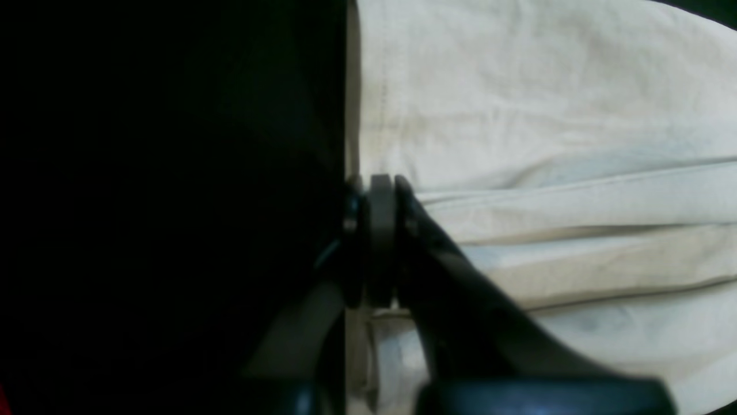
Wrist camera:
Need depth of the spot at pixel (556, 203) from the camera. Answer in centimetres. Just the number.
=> 14.1
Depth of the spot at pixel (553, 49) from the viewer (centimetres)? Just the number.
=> 14.2
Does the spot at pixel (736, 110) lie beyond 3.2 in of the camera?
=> yes
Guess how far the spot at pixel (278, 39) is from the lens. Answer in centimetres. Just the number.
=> 13.7
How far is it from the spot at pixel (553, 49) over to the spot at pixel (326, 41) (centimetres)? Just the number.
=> 10.3
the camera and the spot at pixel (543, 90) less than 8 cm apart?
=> no
